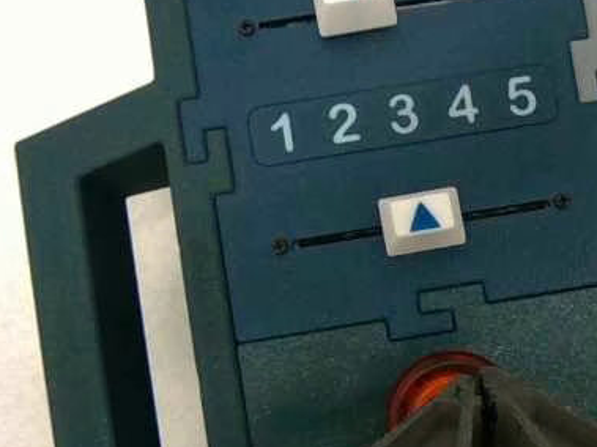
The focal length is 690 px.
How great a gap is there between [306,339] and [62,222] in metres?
0.067

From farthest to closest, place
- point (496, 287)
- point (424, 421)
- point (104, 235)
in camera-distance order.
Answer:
point (104, 235)
point (496, 287)
point (424, 421)

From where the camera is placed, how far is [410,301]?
166 mm

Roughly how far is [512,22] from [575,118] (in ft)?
0.096

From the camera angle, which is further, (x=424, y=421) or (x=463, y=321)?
(x=463, y=321)

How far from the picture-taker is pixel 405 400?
15.9cm

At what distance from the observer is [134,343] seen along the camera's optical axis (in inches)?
7.41

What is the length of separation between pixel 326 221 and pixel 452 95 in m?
0.045

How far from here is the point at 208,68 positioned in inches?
7.16

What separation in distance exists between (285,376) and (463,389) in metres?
0.057

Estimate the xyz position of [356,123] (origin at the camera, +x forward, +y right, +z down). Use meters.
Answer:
(0.174, 0.015, -0.025)

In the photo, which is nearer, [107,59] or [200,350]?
[200,350]

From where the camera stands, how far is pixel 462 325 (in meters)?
0.163

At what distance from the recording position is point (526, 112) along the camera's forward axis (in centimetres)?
16.7

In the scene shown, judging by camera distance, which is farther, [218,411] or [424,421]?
[218,411]

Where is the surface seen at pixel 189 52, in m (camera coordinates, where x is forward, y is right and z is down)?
(0.184, -0.026, -0.042)

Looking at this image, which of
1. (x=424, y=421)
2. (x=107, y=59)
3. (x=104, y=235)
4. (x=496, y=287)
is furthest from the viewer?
(x=107, y=59)

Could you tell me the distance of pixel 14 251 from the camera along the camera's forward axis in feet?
0.913

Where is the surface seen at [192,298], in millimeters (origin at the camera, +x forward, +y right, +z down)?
(175, -25, 19)

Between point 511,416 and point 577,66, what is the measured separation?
0.102 m

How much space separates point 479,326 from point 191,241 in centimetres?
7.4

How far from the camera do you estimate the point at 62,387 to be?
0.582 ft

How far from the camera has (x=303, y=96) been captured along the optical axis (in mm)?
177
